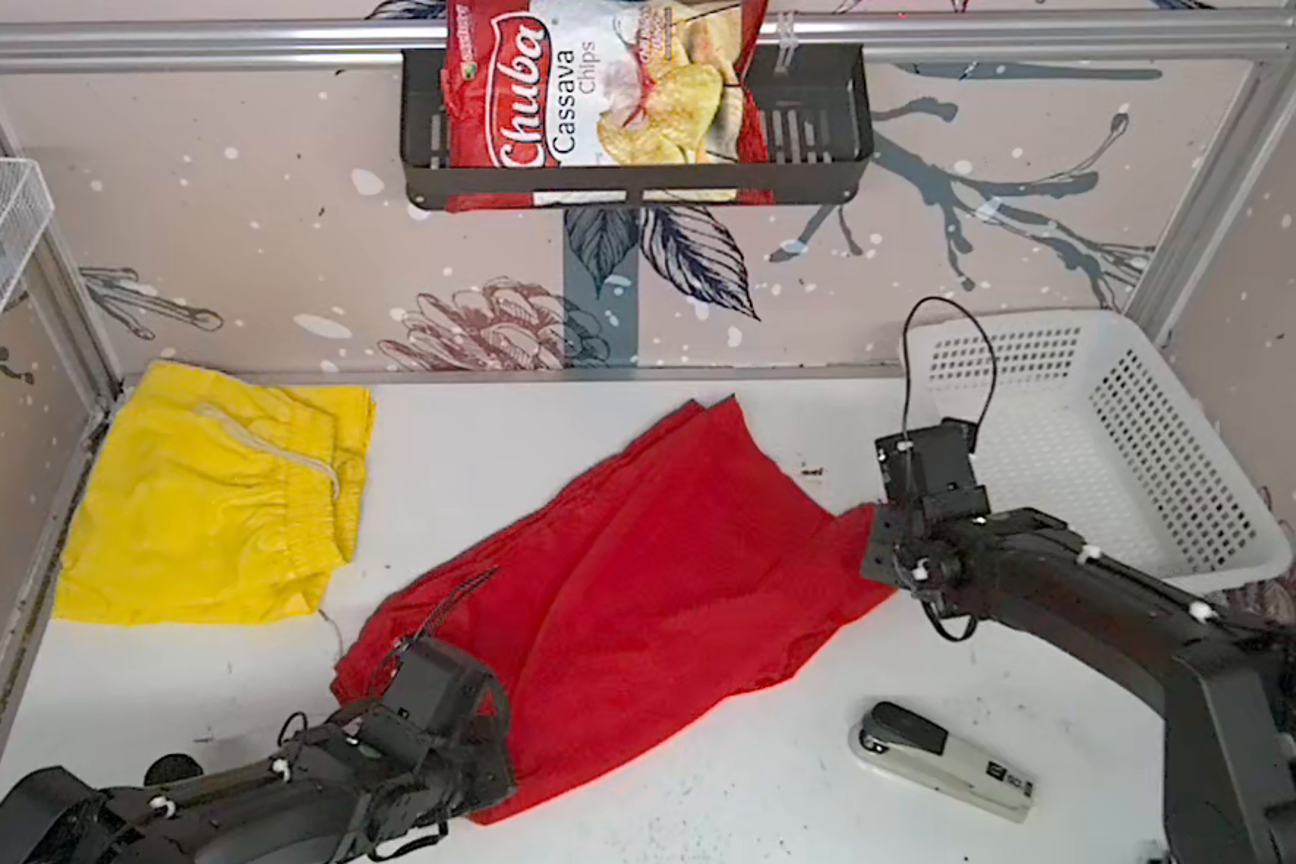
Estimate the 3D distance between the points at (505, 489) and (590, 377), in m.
0.233
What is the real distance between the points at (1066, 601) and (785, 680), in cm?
38.3
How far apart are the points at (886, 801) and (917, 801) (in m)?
0.026
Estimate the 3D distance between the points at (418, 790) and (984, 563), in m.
0.398
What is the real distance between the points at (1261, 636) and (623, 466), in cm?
66.7
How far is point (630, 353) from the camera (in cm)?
128.0
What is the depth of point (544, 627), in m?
0.989
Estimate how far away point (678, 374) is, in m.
1.296
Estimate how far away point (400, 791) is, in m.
0.679
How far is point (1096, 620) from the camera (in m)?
0.601
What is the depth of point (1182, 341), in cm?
120.4
